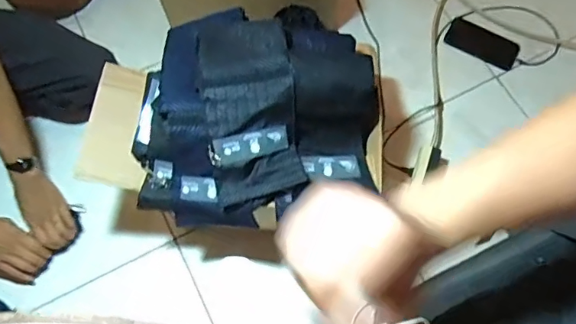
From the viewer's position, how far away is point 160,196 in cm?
76.4

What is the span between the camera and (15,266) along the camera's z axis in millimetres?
878

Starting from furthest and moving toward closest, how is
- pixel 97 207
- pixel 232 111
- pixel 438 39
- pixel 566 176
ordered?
pixel 438 39 → pixel 97 207 → pixel 232 111 → pixel 566 176

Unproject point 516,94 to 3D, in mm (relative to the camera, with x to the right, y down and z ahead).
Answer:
(508, -151, 1056)

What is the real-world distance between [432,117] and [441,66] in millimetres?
150

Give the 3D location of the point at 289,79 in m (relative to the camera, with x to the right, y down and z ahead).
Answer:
(0.002, -0.125, 0.721)

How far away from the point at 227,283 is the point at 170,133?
331mm

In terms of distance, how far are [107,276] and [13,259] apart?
17.4cm

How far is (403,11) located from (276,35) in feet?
1.685

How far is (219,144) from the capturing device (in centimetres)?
72.3

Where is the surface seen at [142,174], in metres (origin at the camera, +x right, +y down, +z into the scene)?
(-0.237, 0.021, 0.772)

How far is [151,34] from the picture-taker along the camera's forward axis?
1217 millimetres

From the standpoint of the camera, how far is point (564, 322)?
0.381 m

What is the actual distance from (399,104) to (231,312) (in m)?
0.574

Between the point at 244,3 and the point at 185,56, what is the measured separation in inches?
11.59

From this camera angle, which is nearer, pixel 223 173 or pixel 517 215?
pixel 517 215

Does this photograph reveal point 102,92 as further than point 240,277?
No

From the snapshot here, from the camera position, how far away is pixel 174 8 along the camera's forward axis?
991 mm

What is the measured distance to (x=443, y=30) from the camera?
1112mm

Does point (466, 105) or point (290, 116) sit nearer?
point (290, 116)

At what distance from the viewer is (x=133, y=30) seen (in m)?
1.200

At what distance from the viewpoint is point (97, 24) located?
1168mm

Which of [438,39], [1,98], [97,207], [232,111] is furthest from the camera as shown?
[438,39]
